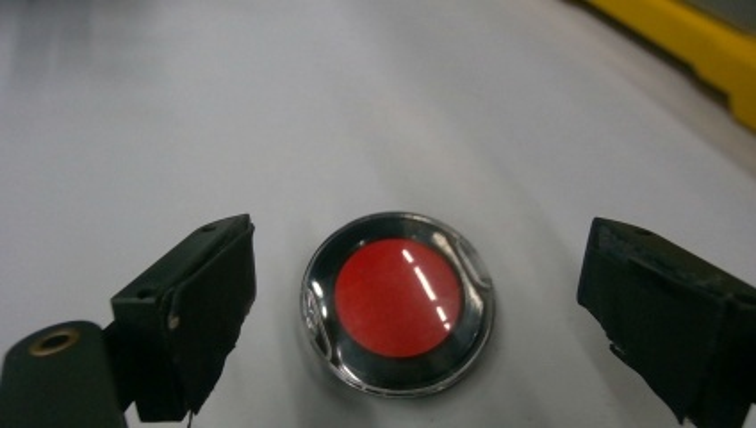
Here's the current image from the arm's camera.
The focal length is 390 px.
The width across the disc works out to 60 millimeters.
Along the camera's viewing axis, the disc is 122 millimeters out.
